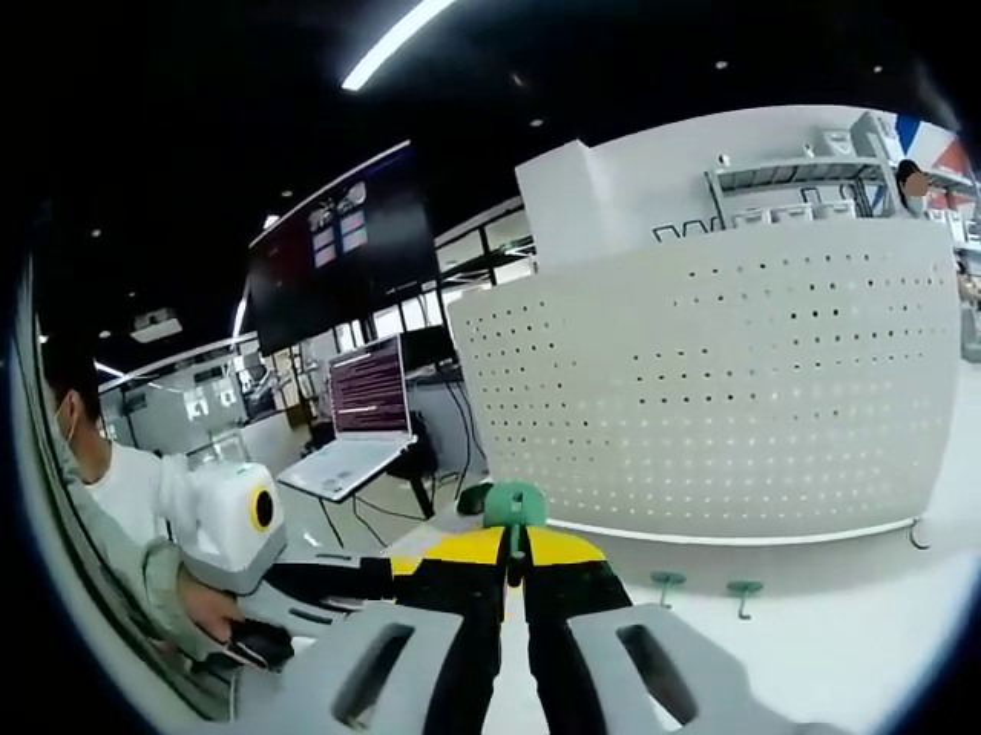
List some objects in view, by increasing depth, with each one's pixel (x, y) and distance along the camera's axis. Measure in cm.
1. large black monitor: [362, 245], 60.0 cm
2. silver laptop: [367, 386], 77.4 cm
3. white storage box: [757, 216], 139.6 cm

